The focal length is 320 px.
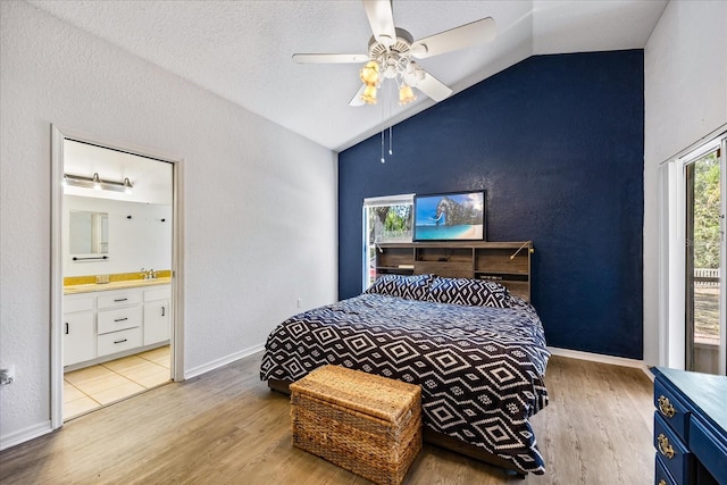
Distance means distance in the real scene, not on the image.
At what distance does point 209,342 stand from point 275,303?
95 cm

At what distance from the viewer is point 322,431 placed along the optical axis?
6.09ft

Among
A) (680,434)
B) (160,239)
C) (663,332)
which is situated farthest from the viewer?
(160,239)

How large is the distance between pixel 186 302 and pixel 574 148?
435cm

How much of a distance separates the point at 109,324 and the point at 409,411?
3322mm

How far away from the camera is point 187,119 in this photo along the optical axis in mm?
2979

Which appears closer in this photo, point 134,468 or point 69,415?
point 134,468

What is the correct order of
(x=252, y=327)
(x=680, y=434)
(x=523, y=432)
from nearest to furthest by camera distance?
(x=680, y=434), (x=523, y=432), (x=252, y=327)

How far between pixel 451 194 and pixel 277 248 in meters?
2.36

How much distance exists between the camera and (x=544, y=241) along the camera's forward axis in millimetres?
3656

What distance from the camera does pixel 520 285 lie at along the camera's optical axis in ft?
12.0

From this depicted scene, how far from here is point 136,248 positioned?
4098mm

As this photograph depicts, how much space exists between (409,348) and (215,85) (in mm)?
2983

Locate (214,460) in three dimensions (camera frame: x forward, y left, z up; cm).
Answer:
(186, 88, -129)

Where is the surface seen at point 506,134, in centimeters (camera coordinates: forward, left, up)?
(385, -174, 132)

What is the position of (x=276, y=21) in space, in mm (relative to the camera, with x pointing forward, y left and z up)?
(2430, 668, 1703)

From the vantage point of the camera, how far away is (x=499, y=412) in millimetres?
1757

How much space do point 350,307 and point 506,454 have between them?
5.63 feet

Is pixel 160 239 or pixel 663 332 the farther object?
pixel 160 239

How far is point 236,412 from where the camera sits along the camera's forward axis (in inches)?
93.8

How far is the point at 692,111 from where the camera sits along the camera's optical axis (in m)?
2.30

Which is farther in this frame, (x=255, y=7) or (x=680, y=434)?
(x=255, y=7)

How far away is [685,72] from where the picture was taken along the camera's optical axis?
2.40m
